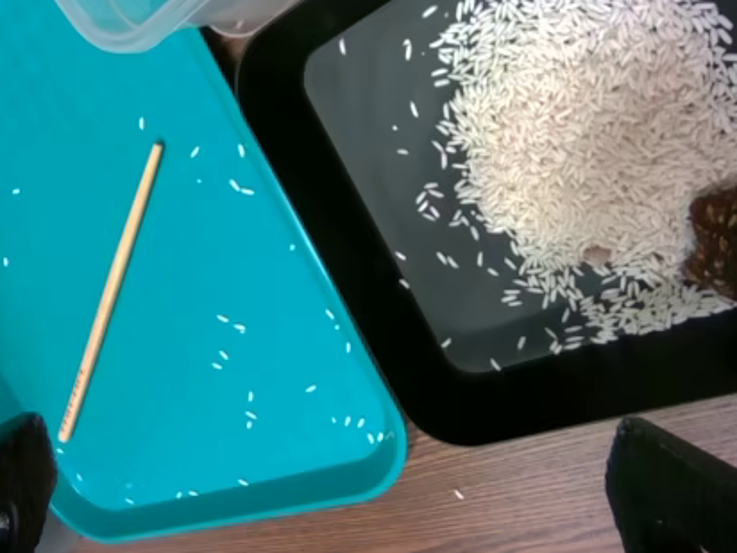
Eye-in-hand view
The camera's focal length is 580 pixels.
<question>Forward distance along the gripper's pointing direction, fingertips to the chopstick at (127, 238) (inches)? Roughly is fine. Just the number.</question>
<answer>9</answer>
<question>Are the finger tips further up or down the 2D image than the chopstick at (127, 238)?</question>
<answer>down</answer>
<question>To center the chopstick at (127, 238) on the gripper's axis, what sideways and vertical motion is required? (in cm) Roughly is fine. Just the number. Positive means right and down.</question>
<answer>-11, 7</answer>
